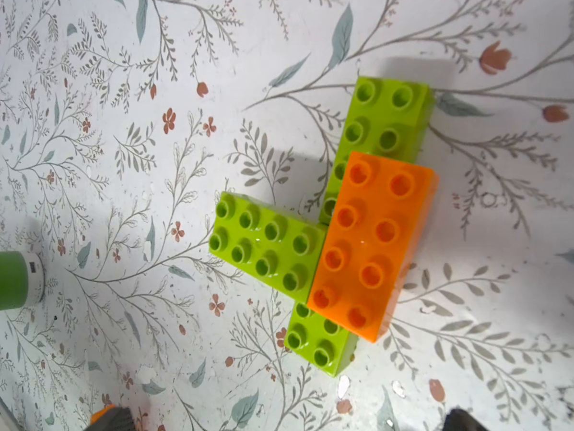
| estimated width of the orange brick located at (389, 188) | 0.03 m |
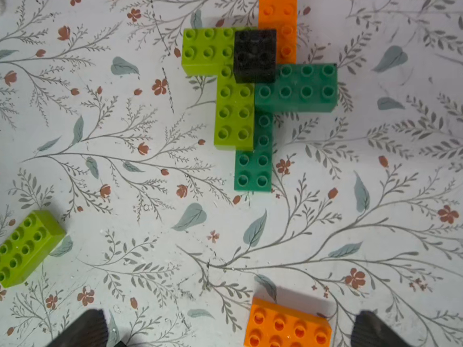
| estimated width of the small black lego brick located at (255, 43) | 0.03 m |
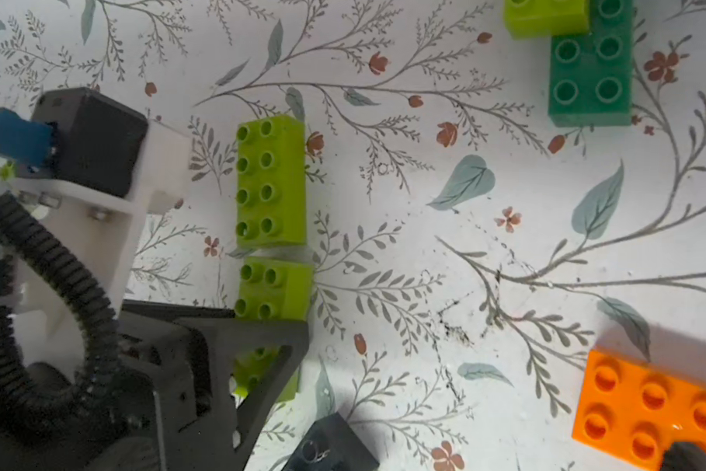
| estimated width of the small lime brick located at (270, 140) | 0.04 m |
